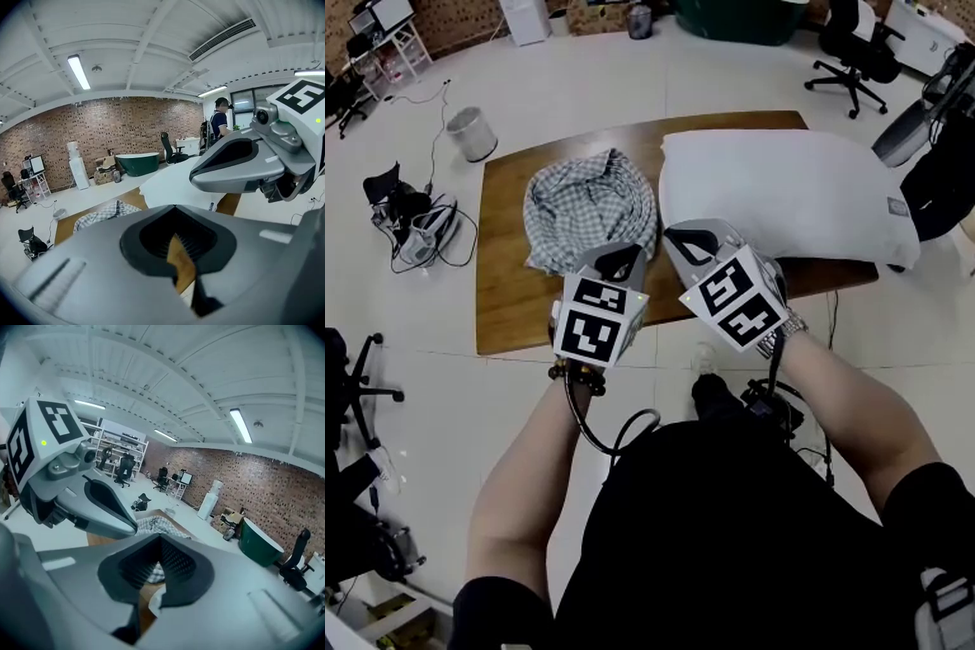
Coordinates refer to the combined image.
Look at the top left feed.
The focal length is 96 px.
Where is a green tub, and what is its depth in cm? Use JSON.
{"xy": [137, 163], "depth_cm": 255.2}
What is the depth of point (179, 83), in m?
3.133
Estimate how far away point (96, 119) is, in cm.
223.3
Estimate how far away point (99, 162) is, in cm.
218.8
